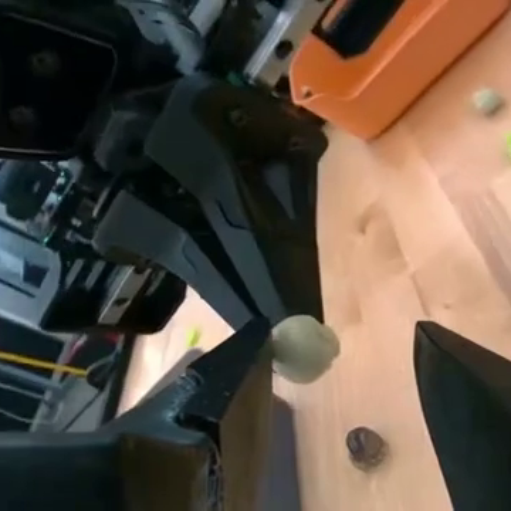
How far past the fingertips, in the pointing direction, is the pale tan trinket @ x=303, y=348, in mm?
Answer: 7 mm
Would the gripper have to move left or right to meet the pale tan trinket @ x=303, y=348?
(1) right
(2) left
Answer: 2
